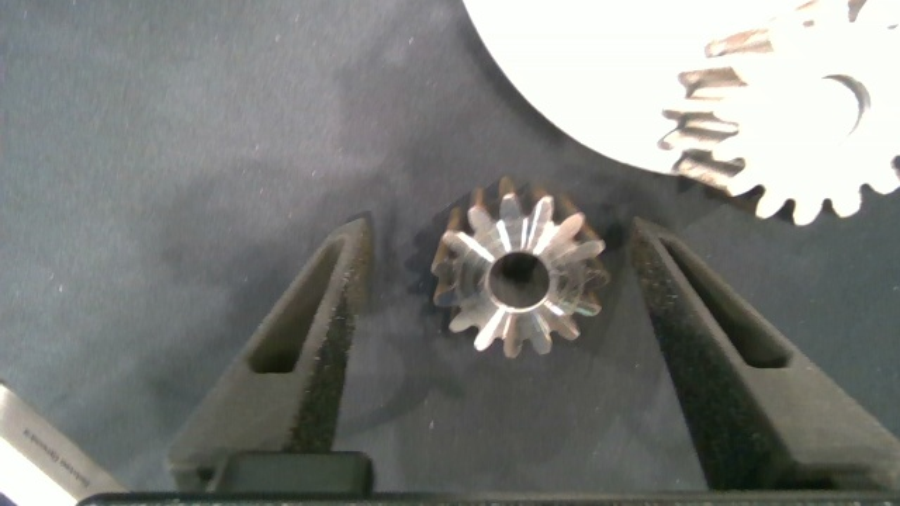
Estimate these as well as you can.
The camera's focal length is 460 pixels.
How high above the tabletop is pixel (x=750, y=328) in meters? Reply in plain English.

It's 0.049 m up.

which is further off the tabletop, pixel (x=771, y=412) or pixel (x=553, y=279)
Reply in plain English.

It's pixel (x=771, y=412).

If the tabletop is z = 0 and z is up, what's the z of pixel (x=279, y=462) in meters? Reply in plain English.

It's 0.082 m up.

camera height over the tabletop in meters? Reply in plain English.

It's 0.127 m up.

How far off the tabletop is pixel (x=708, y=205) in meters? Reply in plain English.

It's 0.000 m up.

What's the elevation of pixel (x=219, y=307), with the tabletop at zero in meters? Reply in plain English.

It's 0.000 m up.

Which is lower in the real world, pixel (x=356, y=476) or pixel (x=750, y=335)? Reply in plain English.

It's pixel (x=750, y=335).

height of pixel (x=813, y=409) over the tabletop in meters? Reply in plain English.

It's 0.068 m up.

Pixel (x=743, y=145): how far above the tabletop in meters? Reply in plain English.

It's 0.034 m up.

